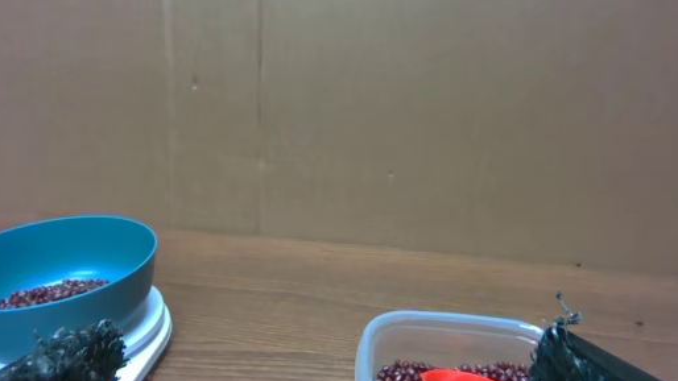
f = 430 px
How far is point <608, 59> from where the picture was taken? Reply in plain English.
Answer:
The depth of point <608, 59> is 21.2 inches.
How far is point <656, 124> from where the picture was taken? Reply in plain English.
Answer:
The depth of point <656, 124> is 21.8 inches.
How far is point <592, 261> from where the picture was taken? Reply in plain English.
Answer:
The depth of point <592, 261> is 24.3 inches.
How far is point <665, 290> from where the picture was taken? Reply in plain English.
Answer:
The depth of point <665, 290> is 22.1 inches.
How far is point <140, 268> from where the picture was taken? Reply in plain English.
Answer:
The depth of point <140, 268> is 13.7 inches.
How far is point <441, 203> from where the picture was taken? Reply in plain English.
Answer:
The depth of point <441, 203> is 24.4 inches.
